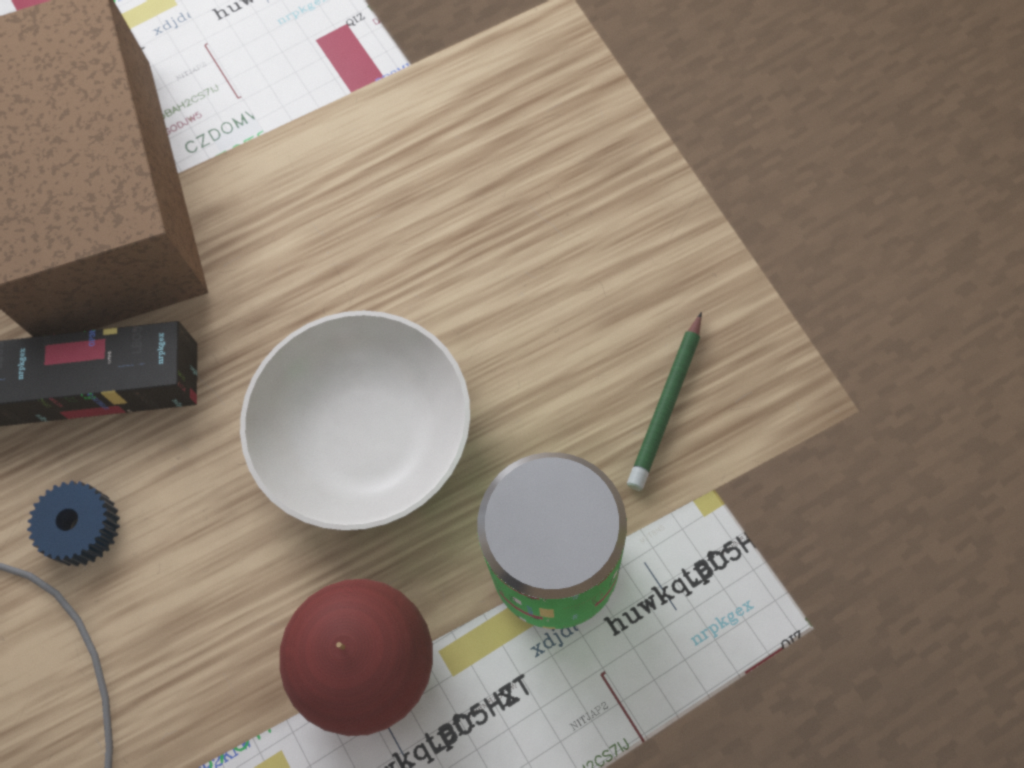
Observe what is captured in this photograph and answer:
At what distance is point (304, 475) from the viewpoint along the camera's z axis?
0.653m

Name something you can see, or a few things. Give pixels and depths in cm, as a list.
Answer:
- gear (60, 520): 64.5 cm
- pen (665, 406): 65.5 cm

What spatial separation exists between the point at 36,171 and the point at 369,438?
0.257m

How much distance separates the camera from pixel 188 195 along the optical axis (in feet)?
2.417

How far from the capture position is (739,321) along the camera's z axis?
683mm

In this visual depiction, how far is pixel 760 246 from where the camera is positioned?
4.891 ft

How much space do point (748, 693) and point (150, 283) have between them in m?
0.900

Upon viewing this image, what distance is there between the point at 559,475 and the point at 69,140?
37.1cm

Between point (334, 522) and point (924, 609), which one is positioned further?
point (924, 609)

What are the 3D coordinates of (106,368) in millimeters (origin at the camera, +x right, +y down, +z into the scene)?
(-244, -9, 654)

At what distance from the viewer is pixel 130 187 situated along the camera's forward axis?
646mm

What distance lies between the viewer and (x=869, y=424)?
1.393 m

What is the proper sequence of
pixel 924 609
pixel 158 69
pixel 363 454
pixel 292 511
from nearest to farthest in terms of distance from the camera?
1. pixel 292 511
2. pixel 363 454
3. pixel 158 69
4. pixel 924 609

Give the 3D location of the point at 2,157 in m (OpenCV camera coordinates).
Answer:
(-0.309, -0.137, 0.658)

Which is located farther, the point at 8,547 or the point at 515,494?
the point at 8,547

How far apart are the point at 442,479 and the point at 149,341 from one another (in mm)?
201

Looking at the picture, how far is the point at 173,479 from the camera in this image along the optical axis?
66.6cm

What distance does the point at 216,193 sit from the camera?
2.416 ft
